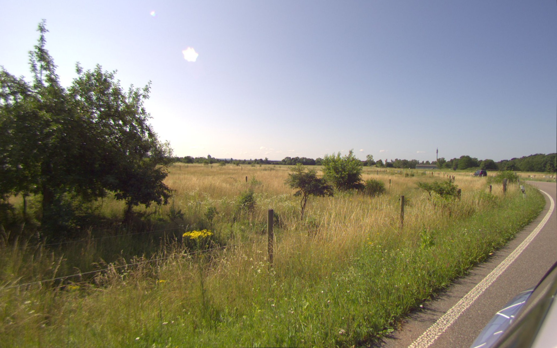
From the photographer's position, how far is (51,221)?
25.0 feet

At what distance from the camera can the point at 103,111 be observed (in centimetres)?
923

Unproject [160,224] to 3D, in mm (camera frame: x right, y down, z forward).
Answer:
(-4503, 2051, 11367)

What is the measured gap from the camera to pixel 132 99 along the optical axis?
32.4ft

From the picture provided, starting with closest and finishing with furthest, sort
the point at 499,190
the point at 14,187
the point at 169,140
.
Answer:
the point at 14,187 → the point at 169,140 → the point at 499,190

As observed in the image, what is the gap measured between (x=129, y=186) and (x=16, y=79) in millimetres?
4251

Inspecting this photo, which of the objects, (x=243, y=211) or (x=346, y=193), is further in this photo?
(x=346, y=193)

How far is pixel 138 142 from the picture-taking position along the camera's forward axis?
34.2 ft

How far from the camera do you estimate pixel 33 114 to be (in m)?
7.90

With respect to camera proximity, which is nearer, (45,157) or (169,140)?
(45,157)

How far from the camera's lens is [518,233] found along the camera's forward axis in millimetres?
7164

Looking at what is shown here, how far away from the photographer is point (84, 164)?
8.79 meters

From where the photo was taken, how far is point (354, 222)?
13.0 meters

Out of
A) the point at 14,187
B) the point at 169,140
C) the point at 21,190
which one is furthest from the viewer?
the point at 169,140

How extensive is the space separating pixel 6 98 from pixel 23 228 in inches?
155

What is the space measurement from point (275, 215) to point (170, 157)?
518 cm

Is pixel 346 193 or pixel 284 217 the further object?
pixel 346 193

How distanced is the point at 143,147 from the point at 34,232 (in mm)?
4389

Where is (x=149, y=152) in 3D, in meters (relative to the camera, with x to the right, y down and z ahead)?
(-5.38, -0.76, 12.40)

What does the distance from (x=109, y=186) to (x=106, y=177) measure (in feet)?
1.06

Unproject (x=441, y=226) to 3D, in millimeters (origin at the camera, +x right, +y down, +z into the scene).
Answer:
(5173, 1679, 8950)

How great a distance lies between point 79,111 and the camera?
28.6ft

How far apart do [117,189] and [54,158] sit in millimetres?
1866
